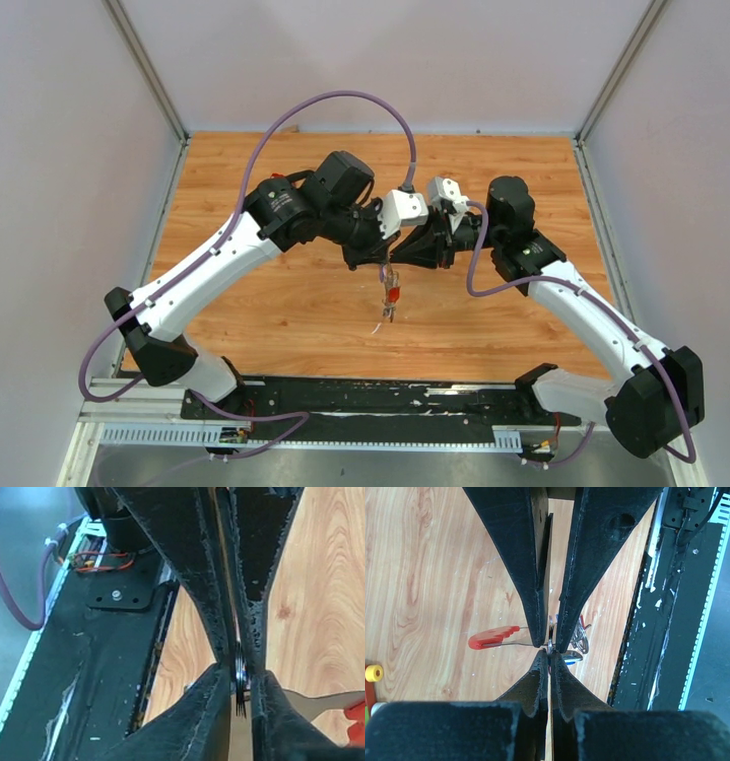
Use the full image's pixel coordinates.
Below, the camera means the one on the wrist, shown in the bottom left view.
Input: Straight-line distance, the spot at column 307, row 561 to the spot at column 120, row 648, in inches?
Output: 8.5 in
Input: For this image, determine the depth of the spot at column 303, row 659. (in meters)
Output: 0.466 m
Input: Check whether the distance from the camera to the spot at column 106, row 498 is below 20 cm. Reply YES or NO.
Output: NO
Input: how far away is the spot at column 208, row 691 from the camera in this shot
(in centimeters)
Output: 12.2 cm
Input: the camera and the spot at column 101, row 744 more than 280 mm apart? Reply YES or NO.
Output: YES
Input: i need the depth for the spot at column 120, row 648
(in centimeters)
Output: 51.5 cm
